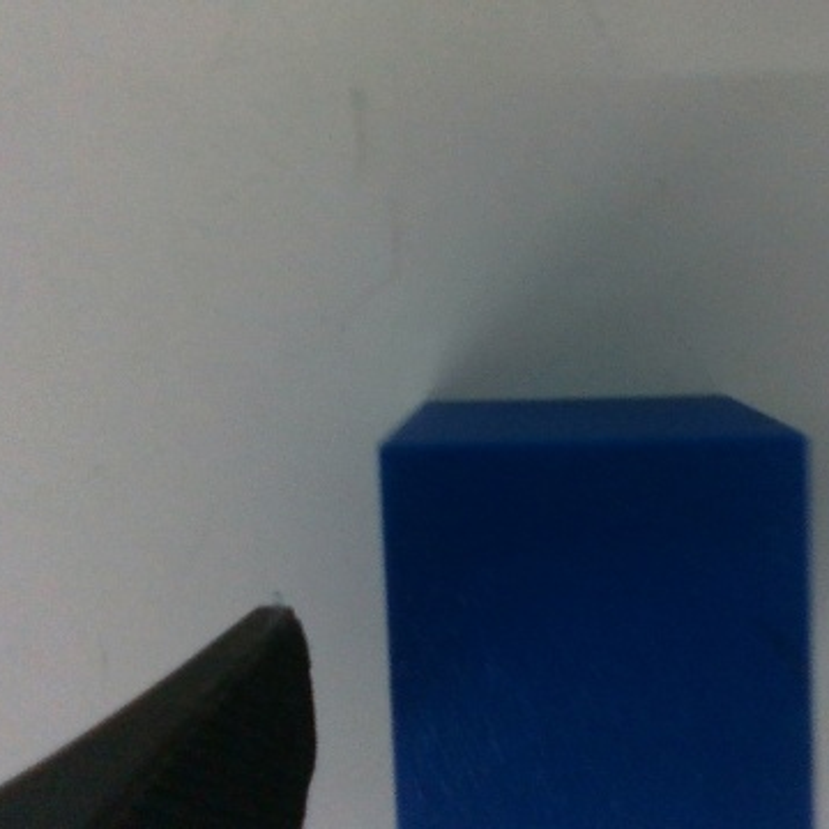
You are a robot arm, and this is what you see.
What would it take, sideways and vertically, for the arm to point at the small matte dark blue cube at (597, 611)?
0.3 centimeters left; 1.2 centimeters up
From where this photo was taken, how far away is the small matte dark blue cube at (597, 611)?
11.4 centimeters
